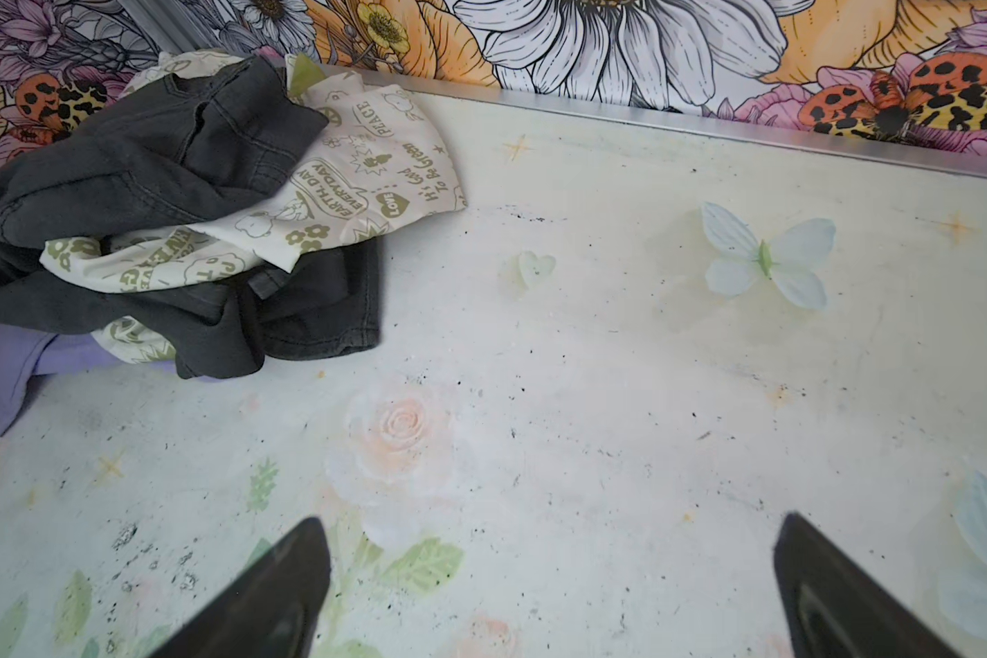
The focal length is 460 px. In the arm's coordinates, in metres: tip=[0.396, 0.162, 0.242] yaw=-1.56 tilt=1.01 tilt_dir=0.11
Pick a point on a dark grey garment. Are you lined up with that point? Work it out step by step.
Dark grey garment: at (196, 145)
Going straight down, the gripper lands at: (605, 560)
Error right in the picture: about -0.294 m
Error up in the picture: about 0.264 m
Picture right, in the arm's axes = (cos(yaw), sin(yaw)) = (cos(-1.56), sin(-1.56)) = (0.011, -1.000)
Picture up, in the arm's axes = (-sin(yaw), cos(yaw)) = (1.000, 0.011)
Move = error right * picture right + error up * picture up = -0.294 * (0.011, -1.000) + 0.264 * (1.000, 0.011) = (0.261, 0.297) m
Target = tip + move = (0.396, 0.162) + (0.261, 0.297) = (0.657, 0.459) m
Length of the move = sqrt(0.261^2 + 0.297^2) = 0.395 m
Lined up (within 0.02 m)? 0.395 >= 0.02, so no
